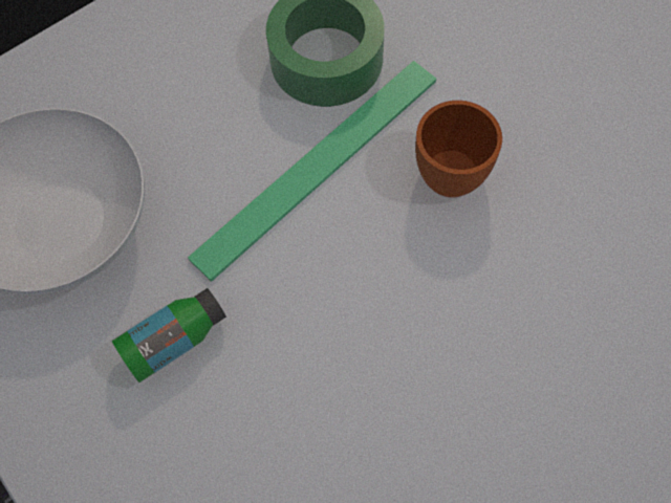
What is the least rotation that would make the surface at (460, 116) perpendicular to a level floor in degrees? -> 3 deg
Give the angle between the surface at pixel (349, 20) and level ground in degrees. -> 90 deg
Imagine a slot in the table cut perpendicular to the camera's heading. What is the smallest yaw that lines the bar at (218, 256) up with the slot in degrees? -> 45 deg
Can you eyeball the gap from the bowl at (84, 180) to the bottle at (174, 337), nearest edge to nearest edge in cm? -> 5.4 centimeters
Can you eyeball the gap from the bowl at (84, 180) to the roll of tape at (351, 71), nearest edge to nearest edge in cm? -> 15.7 centimeters
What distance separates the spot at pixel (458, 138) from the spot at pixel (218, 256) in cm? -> 24.5 centimeters
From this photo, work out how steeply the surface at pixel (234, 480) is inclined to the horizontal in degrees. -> 0 deg
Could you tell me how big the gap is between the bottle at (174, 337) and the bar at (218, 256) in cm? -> 1.8 centimeters
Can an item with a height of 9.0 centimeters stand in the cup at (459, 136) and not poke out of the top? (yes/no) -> No
